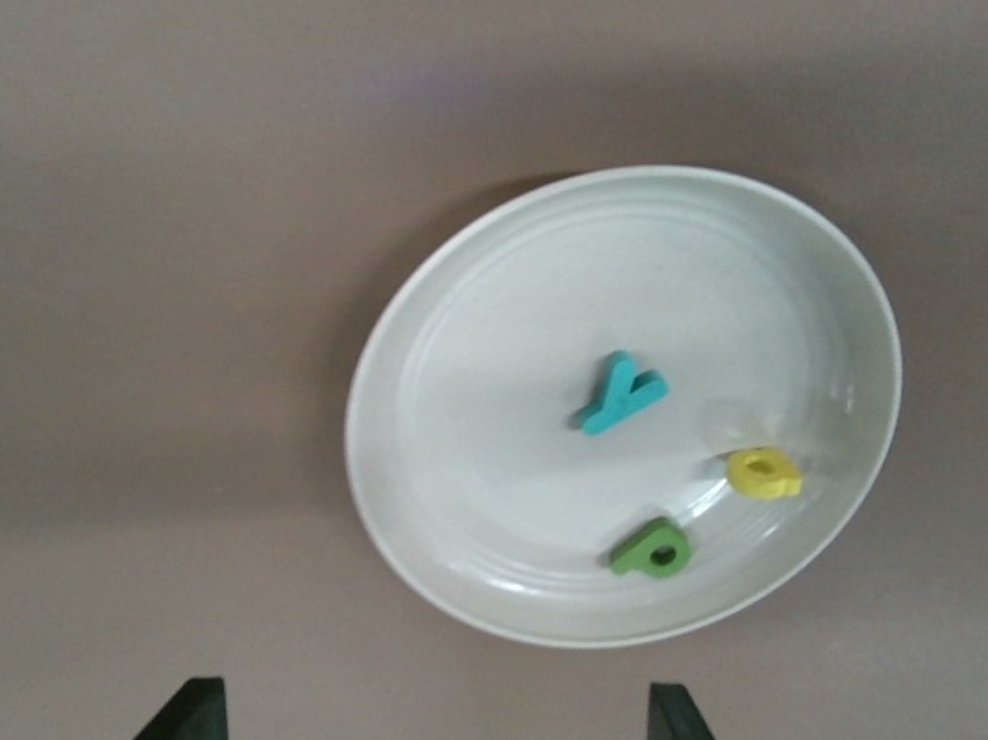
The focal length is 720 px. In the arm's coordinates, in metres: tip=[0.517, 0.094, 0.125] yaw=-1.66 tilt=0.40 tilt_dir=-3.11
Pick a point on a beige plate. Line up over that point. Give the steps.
Beige plate: pixel (506, 417)
Spot straight below the gripper: (441, 437)
Gap right in the picture ≈ 0.025 m
Gap up in the picture ≈ 0.006 m
Picture right, in the arm's axes = (cos(yaw), sin(yaw)) = (cos(-1.66), sin(-1.66)) = (-0.089, -0.996)
Picture up, in the arm's axes = (-sin(yaw), cos(yaw)) = (0.996, -0.089)
Move = gap right × picture right + gap up × picture up = 0.025 × (-0.089, -0.996) + 0.006 × (0.996, -0.089) = (0.004, -0.025) m
Goal = tip + move = (0.517, 0.094) + (0.004, -0.025) = (0.521, 0.069) m
Length of the move = √(0.004² + (-0.025)²) = 0.025 m
Lined up to begin with (within 0.02 m)? 0.025 ≥ 0.02, so no
